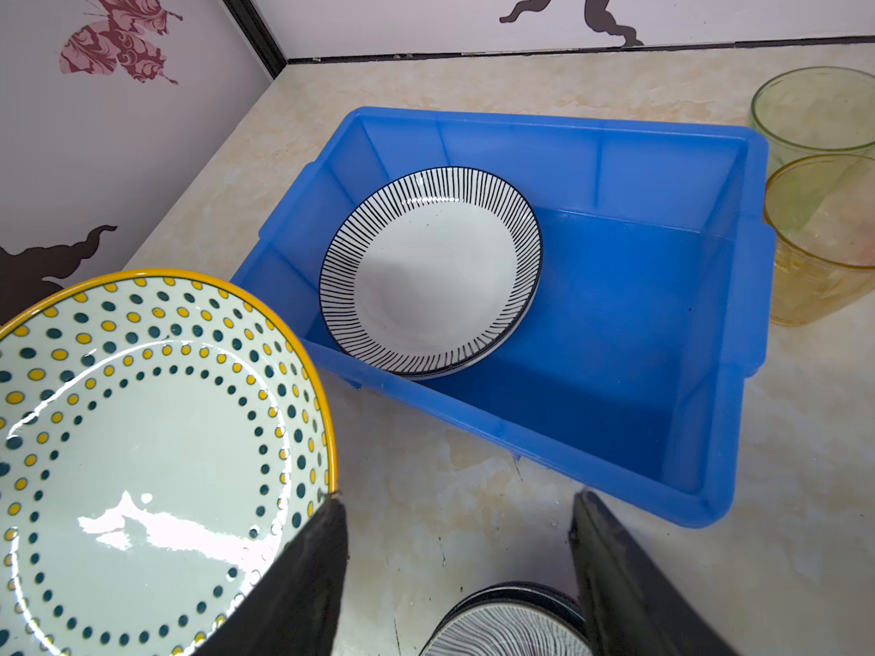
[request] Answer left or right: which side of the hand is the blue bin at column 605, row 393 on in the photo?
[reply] right
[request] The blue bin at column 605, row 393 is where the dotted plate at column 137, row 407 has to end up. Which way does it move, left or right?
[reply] right
